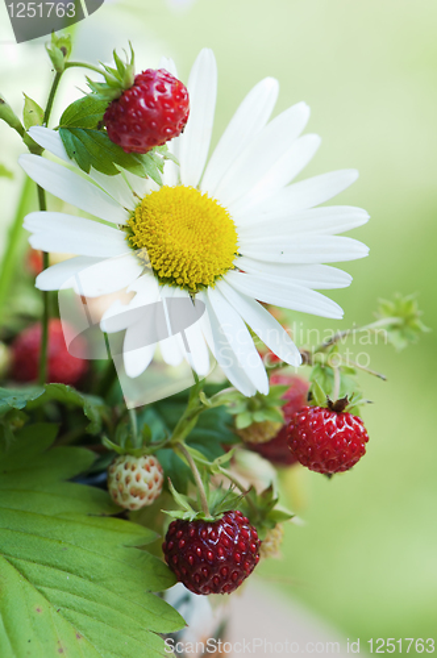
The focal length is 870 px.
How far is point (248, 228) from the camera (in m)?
0.136
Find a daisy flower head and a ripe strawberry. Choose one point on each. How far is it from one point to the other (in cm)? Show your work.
Daisy flower head: pixel (205, 236), depth ≈ 12.9 cm
Ripe strawberry: pixel (212, 553), depth ≈ 11.9 cm
Gap in the image plane ≈ 4.4 cm
Depth gap = 12.9 − 11.9 = 1.0 cm
Total distance = √(gap in the image plane² + depth gap²) = √(4.4² + 1.0²) = 4.5 cm
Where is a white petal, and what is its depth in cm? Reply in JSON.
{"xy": [199, 119], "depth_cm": 13.4}
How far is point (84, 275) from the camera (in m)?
0.114
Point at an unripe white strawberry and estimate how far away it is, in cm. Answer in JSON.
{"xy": [134, 480], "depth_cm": 12.7}
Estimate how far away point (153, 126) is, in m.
0.108
